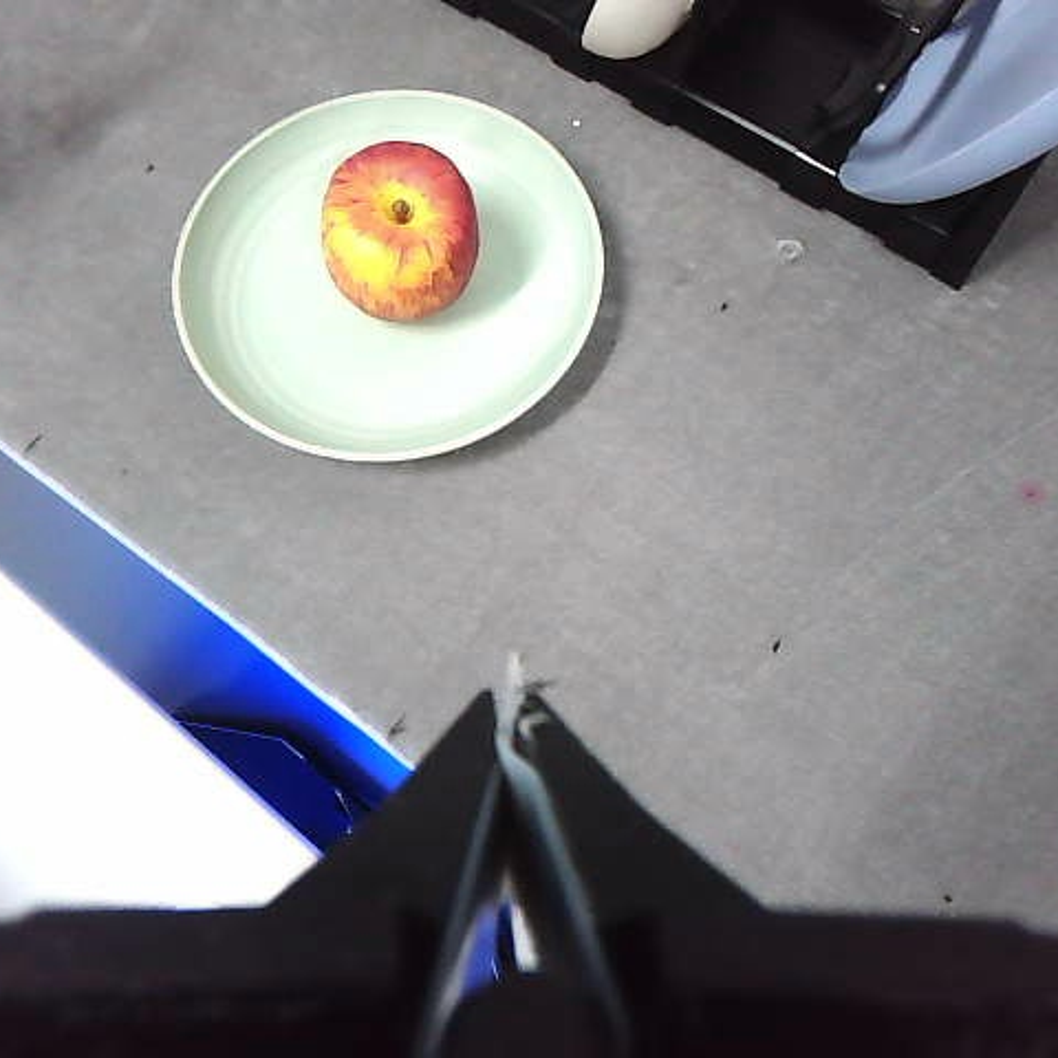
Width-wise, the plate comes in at 19.8 cm.
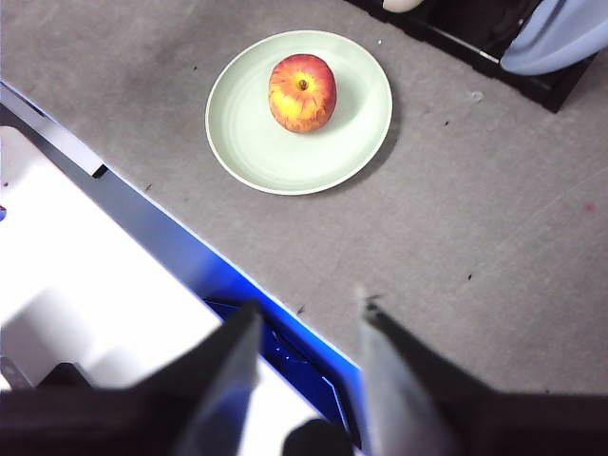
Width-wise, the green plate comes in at 19.8 cm.
